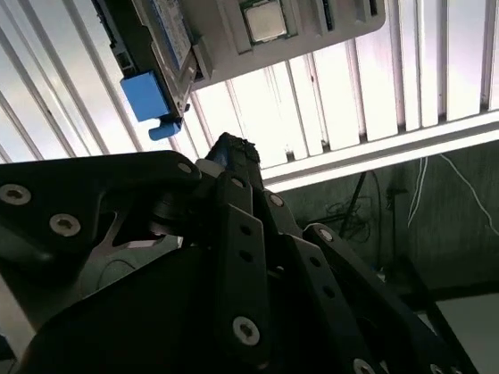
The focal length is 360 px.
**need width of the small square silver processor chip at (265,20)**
3.1 cm

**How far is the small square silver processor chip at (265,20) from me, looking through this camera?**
31.0 cm

